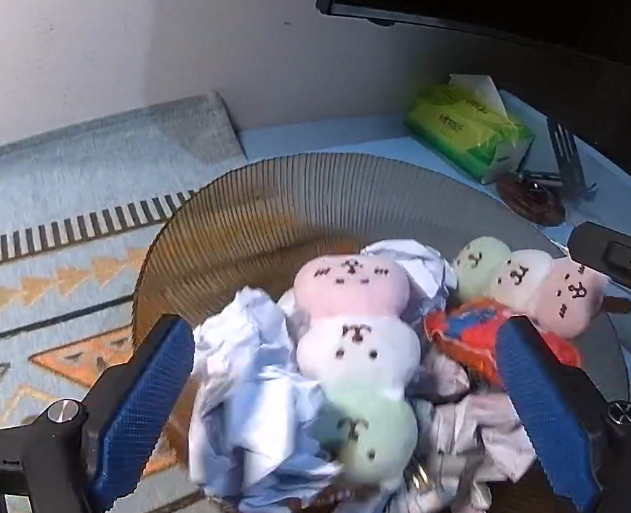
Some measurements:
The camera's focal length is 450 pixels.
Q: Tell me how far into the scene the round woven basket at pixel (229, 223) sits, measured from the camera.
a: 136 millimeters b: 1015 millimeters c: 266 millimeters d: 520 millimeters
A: c
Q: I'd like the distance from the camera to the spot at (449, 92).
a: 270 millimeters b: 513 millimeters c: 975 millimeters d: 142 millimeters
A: b
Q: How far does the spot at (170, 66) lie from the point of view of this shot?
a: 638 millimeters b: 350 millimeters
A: b
